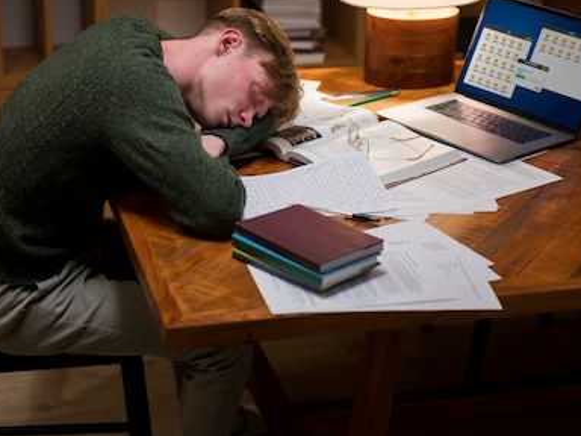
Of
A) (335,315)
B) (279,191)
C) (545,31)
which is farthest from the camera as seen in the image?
(545,31)

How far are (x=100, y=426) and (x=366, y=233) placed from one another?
0.83m

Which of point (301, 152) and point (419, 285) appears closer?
point (419, 285)

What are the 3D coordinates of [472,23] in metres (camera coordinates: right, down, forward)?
(0.51, -0.55, 3.39)

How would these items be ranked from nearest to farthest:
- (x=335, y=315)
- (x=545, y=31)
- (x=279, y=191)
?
1. (x=335, y=315)
2. (x=279, y=191)
3. (x=545, y=31)

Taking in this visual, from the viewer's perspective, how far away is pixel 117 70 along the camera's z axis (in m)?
2.04

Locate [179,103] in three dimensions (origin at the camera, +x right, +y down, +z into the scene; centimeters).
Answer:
(-19, -19, 205)

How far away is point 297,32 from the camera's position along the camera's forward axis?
4048mm

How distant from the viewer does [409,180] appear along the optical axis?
7.60ft

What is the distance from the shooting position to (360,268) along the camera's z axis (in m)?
1.86

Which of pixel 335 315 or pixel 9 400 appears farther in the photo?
pixel 9 400

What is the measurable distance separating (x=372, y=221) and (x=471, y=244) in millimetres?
184

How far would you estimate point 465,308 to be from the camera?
1.80m

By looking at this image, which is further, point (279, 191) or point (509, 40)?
point (509, 40)

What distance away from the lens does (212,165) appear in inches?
79.2

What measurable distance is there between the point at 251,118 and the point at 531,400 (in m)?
0.93

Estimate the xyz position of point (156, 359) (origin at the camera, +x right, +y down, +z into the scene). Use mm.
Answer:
(-359, 379, 3243)

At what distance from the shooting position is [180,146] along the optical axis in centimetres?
200

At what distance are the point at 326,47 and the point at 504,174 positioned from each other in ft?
6.38

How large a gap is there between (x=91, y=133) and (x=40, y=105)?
124mm

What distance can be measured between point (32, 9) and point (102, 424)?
210 cm

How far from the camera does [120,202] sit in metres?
2.19

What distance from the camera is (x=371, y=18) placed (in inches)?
117
